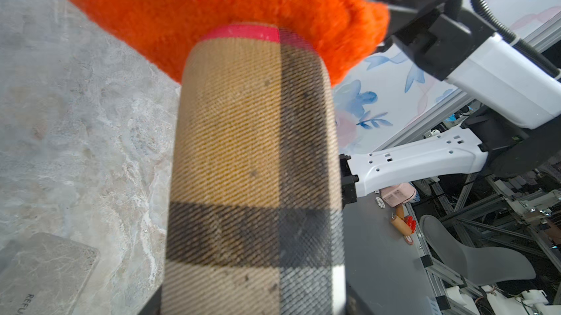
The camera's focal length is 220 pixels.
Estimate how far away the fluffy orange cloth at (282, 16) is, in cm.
9.8
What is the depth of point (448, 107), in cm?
60.0
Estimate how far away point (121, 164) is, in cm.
34.7
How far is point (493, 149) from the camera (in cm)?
32.6
